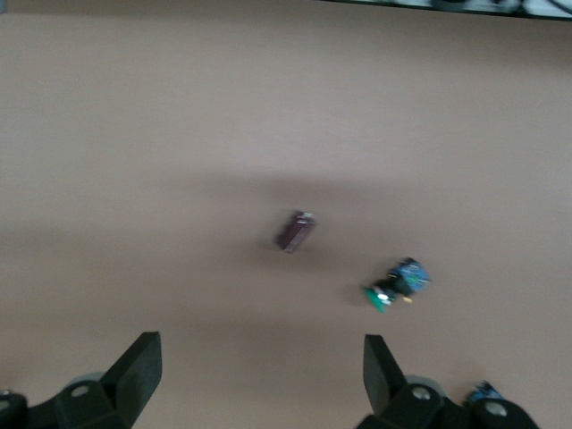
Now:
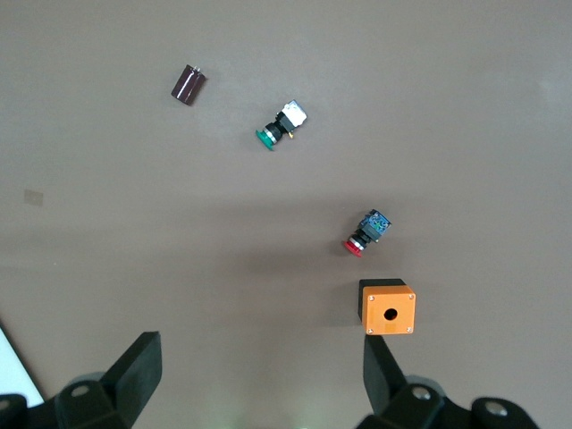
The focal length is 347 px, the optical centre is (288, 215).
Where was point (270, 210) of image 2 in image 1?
hidden
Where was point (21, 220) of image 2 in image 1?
[80, 353]
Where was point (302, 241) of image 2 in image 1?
hidden
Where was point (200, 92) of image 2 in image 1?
[305, 237]
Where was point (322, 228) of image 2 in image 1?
hidden
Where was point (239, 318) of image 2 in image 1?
out of view
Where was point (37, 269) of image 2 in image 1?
hidden
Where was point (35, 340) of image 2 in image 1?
out of view
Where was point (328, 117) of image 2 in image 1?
[448, 277]
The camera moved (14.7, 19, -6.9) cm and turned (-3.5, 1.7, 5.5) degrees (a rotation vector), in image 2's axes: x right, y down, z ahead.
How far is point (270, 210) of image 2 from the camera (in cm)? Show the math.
Same point in image 1: hidden, so can't triangulate
Depth by eye ≈ 57.6 cm
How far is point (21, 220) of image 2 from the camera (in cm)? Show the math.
Same point in image 1: (80, 353)
Lens distortion: small
With the camera's turn undone = (80, 353) rotated by (3.5, -1.7, -5.5) degrees = (84, 351)
Shift in y = 351 - 220 = 131 px
Pixels from centre = 351 - 215 = 136 px
Depth = (focal length * move down - pixels from centre * move ahead) / shift = (347 * 19 - 136 * (-6.9)) / 131 = (6593 - (-938.4)) / 131 = 7531.4 / 131 = 57.5 cm
